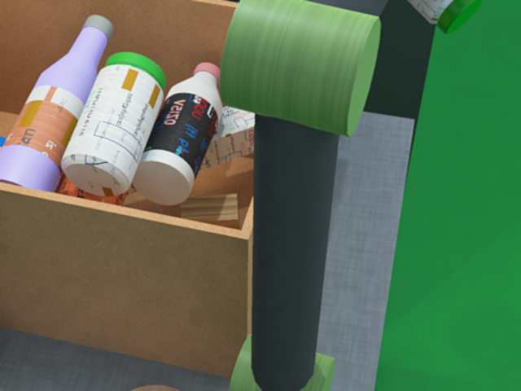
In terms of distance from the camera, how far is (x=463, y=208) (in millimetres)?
2151

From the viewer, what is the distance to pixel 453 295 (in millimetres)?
1991

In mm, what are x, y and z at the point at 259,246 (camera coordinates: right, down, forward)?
(-1, 34, 643)

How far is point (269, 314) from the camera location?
0.69 meters

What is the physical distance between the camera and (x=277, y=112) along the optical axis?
0.53 meters

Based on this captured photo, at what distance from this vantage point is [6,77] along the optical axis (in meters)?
1.14

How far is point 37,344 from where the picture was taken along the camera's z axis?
0.96m

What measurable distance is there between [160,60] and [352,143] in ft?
0.85

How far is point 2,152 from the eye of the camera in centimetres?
88.1

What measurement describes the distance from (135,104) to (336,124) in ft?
1.29

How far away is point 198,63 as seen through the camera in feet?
3.43

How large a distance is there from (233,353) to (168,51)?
34.3cm

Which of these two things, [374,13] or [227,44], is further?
[374,13]

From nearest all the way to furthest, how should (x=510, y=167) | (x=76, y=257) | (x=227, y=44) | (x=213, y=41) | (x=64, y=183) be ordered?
1. (x=227, y=44)
2. (x=76, y=257)
3. (x=64, y=183)
4. (x=213, y=41)
5. (x=510, y=167)

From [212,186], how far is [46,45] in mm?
246

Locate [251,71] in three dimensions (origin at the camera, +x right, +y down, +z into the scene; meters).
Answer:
(-0.005, -0.067, 0.515)
